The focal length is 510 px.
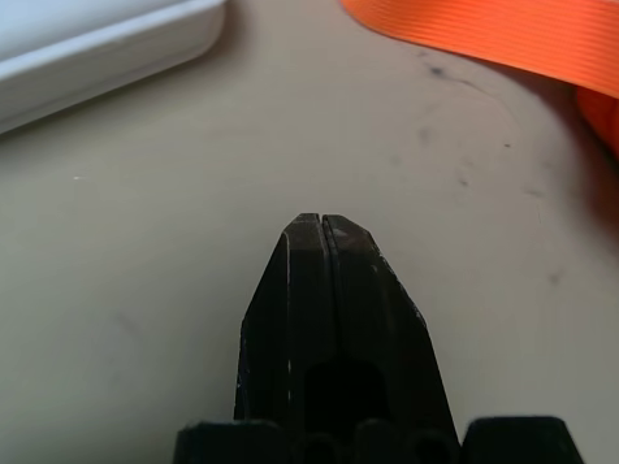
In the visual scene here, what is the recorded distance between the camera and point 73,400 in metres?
0.109

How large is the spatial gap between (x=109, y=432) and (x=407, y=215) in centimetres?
9.4

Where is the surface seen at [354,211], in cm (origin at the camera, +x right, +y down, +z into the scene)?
(1.2, -0.6, 14.4)

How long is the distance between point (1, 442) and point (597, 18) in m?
0.187

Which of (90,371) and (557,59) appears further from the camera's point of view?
(557,59)

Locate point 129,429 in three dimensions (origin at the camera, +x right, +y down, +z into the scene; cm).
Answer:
(-3.9, 4.3, 11.2)

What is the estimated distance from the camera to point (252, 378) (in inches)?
3.12

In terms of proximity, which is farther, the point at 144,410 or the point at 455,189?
the point at 455,189

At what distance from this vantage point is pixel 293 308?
8.4 centimetres

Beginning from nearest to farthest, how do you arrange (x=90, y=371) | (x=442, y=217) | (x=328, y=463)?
(x=328, y=463) < (x=90, y=371) < (x=442, y=217)

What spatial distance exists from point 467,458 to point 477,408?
0.086 metres

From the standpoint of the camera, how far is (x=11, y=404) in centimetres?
10.5

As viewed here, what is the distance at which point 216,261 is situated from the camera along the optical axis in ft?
0.416

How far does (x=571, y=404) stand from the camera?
0.157 m

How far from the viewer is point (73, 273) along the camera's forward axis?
0.114 metres

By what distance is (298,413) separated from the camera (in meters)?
0.072

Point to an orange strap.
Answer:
(494, 14)

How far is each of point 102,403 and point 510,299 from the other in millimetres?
116
